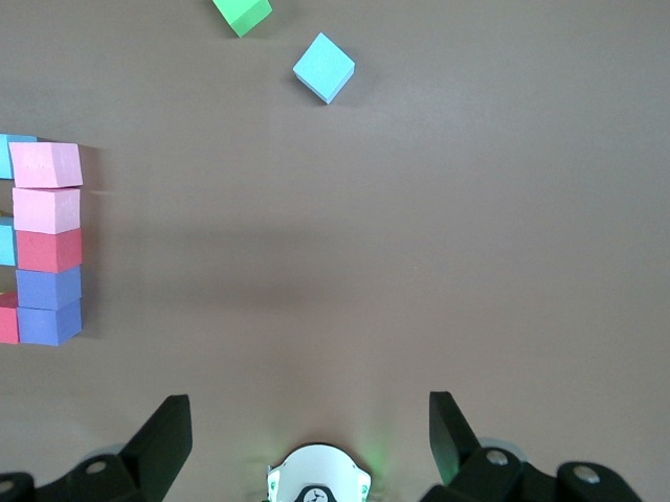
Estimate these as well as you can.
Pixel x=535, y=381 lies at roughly 0.700m from the camera.
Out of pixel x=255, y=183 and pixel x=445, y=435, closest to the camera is pixel x=445, y=435.
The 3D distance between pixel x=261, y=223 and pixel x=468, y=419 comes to 0.501m.
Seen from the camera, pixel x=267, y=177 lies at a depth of 0.627m.
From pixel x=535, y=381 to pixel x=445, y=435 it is 0.672m.
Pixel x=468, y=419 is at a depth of 0.719m.
